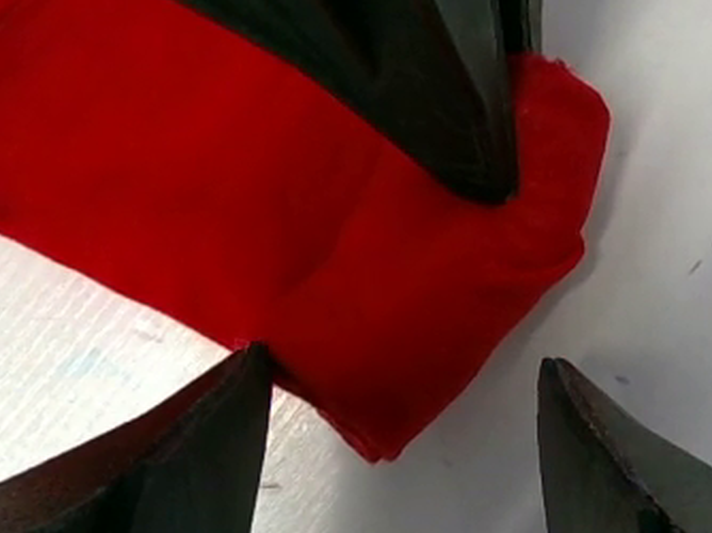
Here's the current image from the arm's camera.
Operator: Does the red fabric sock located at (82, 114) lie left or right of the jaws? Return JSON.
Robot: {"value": "left"}
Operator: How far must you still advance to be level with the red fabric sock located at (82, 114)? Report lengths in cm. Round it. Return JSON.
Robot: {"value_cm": 6}
